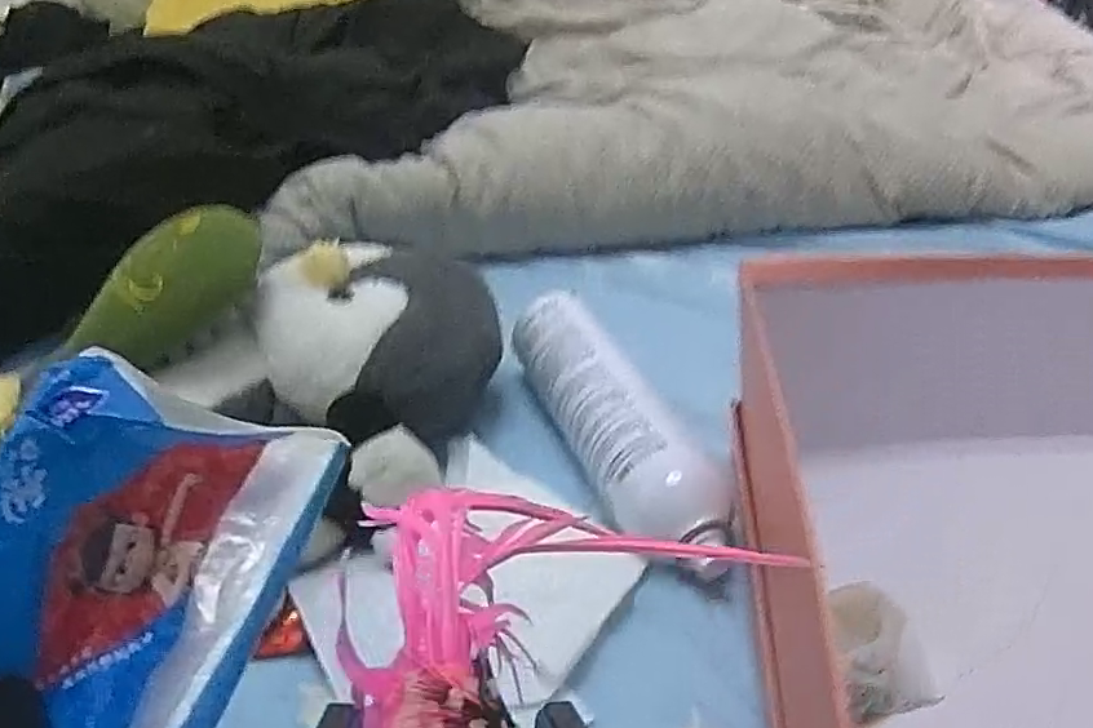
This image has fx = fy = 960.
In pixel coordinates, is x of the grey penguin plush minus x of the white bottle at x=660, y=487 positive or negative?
Negative
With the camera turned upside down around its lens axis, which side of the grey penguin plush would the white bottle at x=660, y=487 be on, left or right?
Left
